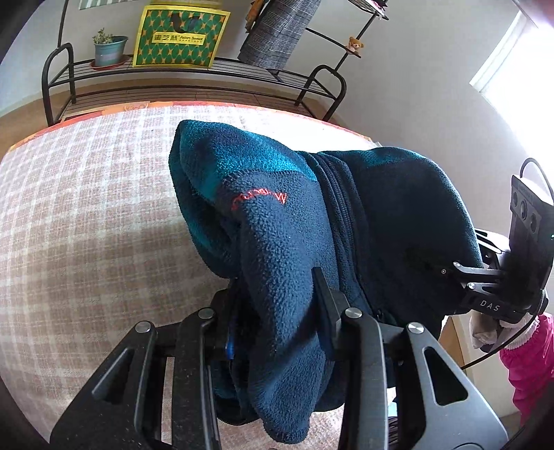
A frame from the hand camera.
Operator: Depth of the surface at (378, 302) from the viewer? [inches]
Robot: That's 5.7 inches.
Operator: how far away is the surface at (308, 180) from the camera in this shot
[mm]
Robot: Somewhere near 137 millimetres.
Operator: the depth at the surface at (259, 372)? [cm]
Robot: Close to 7.0 centimetres.
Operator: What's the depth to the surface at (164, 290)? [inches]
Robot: Looks like 7.7 inches.
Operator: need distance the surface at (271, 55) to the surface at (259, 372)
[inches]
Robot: Estimated: 36.0 inches.
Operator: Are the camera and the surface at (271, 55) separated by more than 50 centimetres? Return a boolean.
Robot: true
